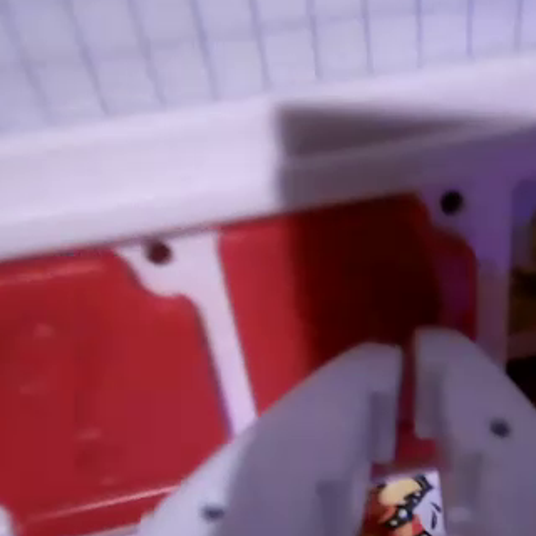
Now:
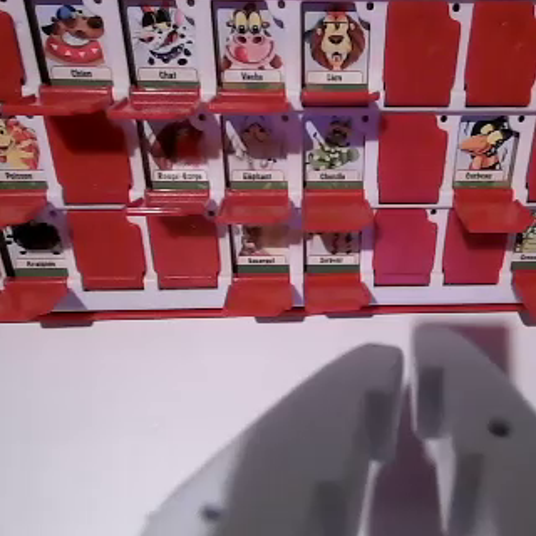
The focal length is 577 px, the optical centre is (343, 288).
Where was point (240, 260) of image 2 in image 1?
out of view
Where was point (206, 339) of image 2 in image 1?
out of view
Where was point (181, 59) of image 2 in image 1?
out of view
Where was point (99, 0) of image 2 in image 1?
out of view
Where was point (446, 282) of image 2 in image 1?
out of view
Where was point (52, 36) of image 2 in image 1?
out of view
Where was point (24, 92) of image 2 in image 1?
out of view
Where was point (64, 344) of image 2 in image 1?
out of view
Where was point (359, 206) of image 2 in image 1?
out of view
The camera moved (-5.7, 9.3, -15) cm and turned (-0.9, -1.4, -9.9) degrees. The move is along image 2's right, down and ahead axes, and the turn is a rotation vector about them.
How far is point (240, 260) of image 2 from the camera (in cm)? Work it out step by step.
In image 1: out of view, so can't triangulate
Depth by eye ≈ 25.5 cm
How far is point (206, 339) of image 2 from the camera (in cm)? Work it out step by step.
In image 1: out of view, so can't triangulate
Depth by eye ≈ 26.9 cm
